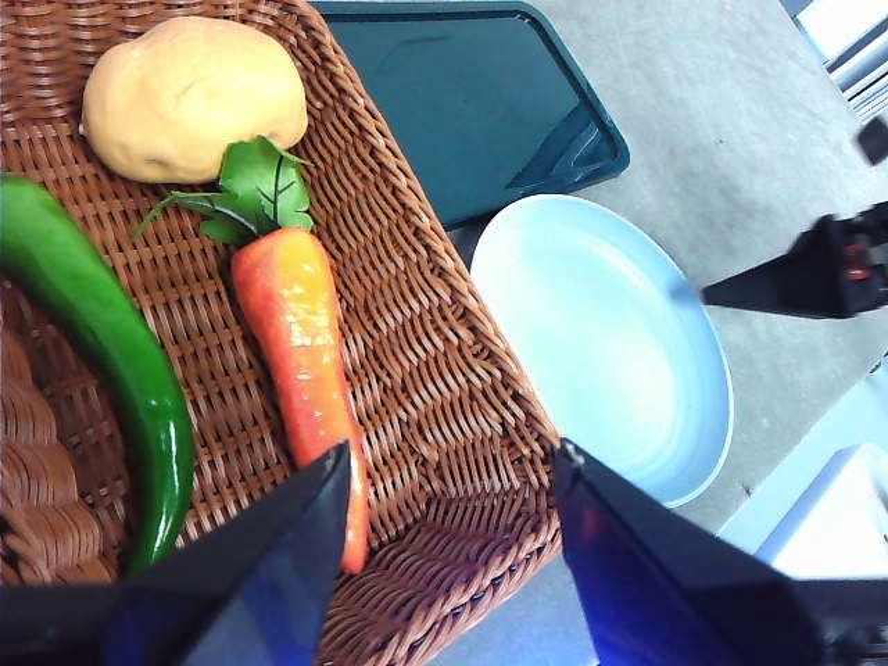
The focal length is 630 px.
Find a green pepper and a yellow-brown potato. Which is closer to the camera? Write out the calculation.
Green pepper: at (104, 340), depth ≈ 22.2 cm
Yellow-brown potato: at (196, 95), depth ≈ 24.9 cm
Compare the depths: 22.2 < 24.9
Closer: green pepper
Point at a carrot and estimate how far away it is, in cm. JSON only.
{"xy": [299, 366], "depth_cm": 25.2}
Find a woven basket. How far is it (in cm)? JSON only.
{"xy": [444, 418], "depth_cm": 29.2}
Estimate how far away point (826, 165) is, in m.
0.724
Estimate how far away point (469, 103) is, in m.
0.441
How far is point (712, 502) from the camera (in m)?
0.401
